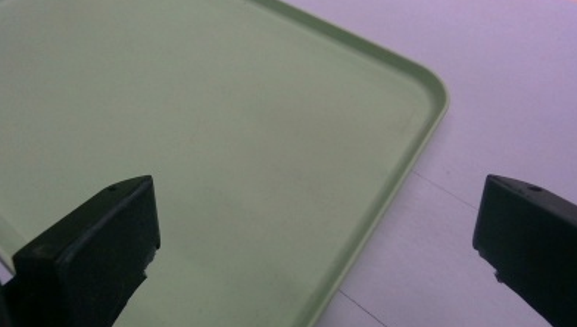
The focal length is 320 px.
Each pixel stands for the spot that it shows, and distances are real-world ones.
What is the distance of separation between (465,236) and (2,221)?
0.875 ft

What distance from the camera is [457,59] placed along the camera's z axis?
271 millimetres

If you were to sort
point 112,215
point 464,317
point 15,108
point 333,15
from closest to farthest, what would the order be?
point 112,215, point 464,317, point 15,108, point 333,15

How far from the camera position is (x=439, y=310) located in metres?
0.166

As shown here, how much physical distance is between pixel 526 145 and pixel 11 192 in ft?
1.109

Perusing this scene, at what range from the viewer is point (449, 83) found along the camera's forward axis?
0.837 ft

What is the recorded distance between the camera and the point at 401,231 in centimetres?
18.7

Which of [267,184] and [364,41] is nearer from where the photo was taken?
[267,184]

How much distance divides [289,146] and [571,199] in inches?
7.28

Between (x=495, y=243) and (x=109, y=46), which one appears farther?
(x=109, y=46)

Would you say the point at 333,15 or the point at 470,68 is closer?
the point at 470,68

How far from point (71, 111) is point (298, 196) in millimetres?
170

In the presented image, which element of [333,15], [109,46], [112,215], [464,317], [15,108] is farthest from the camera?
[333,15]

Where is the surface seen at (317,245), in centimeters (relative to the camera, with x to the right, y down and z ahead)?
(1.6, 4.6, 18.1)

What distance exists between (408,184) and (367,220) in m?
0.039

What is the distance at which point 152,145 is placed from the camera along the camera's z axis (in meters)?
0.211

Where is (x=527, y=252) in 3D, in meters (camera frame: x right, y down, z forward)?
(0.057, 0.021, 0.076)

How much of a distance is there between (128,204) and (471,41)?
0.313m

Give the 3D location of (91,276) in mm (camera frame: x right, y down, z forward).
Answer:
(-38, 22, 61)

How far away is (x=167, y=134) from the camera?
216 mm

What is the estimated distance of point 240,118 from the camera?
0.738 feet

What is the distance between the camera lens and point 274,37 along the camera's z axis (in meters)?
0.270

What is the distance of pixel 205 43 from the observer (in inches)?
10.39
